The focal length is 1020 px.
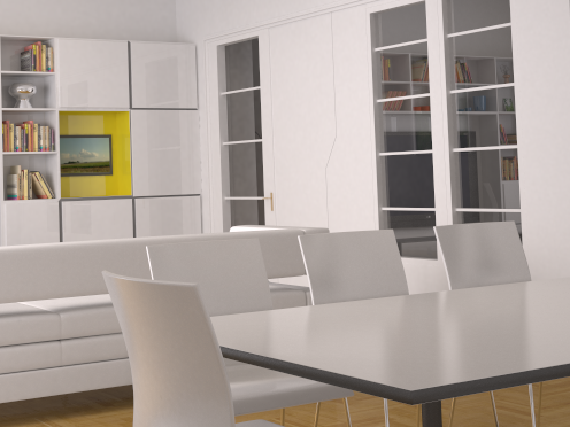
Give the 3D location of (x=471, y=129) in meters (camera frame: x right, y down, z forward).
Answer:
(1.26, -0.58, 7.06)

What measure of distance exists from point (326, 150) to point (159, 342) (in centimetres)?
592

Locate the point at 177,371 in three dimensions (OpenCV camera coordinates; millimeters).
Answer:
(-254, 370, 2422)

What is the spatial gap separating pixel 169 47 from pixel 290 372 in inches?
297

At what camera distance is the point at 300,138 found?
8.55 metres

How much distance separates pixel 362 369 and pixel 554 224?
4.43 m

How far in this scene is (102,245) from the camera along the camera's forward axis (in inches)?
201

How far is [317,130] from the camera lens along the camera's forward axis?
8.36m

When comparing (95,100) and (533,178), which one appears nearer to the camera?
(533,178)

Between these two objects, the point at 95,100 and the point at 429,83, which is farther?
the point at 95,100

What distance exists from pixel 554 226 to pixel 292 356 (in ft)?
14.2

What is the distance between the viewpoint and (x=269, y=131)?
350 inches

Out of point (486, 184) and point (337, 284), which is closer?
point (337, 284)

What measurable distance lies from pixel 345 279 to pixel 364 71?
159 inches

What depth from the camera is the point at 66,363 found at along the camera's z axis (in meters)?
5.01

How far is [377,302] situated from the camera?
11.6ft

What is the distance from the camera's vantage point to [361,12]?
783 centimetres

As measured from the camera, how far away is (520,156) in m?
6.69

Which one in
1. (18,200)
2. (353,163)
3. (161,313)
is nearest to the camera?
(161,313)

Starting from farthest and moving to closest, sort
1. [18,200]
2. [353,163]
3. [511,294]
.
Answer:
1. [18,200]
2. [353,163]
3. [511,294]

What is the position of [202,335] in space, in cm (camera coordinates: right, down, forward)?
(-18, 27, 230)

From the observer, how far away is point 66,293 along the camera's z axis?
16.4ft

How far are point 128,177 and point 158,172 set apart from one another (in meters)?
0.29
